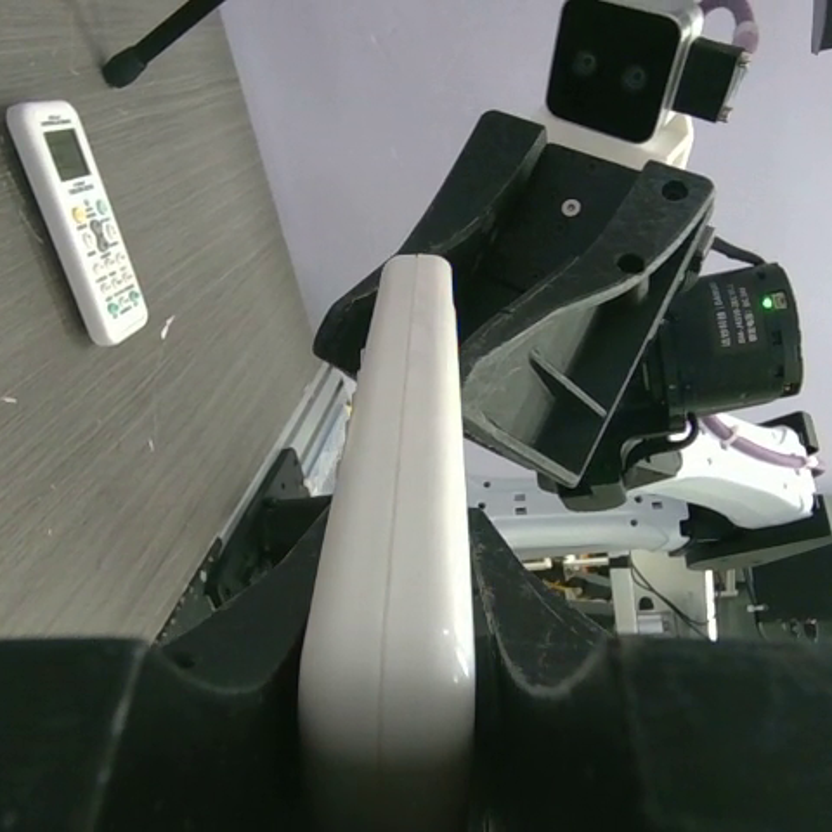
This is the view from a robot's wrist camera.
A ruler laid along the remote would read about 130 millimeters.
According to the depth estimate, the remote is 395 millimeters from the camera.
